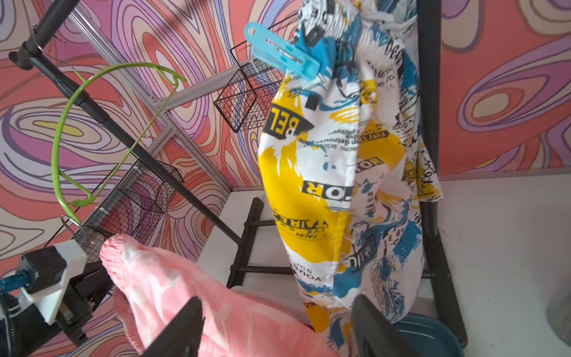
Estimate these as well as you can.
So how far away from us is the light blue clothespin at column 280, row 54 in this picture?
14.8 cm.
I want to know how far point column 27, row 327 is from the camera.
24.0 cm.
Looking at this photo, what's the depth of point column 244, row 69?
57.0 cm.
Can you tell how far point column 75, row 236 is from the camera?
58.0 cm.
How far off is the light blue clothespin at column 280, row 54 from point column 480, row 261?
58.8 cm.
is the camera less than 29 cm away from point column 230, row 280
No.
